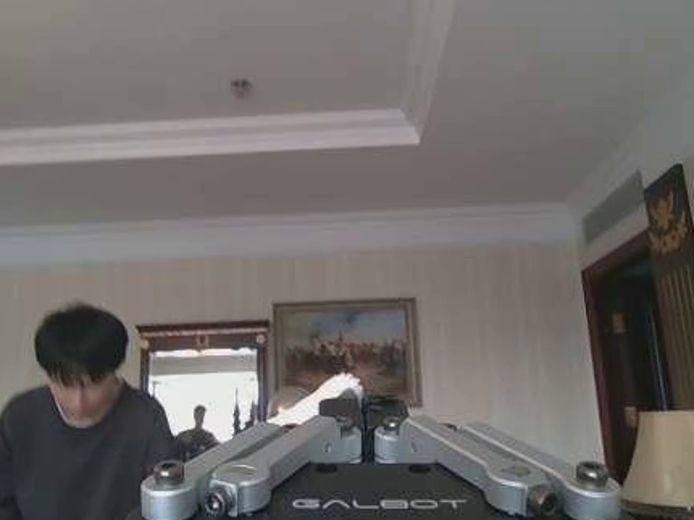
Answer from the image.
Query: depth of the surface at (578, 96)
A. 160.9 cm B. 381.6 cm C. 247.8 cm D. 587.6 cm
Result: C.
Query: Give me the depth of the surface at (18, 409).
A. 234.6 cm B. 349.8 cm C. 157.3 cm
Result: C.
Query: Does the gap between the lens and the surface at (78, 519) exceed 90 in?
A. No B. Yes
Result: A.
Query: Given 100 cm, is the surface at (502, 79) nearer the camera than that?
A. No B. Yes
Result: A.
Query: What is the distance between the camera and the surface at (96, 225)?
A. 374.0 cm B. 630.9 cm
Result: A.
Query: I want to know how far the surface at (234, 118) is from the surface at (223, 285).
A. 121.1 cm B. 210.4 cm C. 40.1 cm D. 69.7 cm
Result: A.
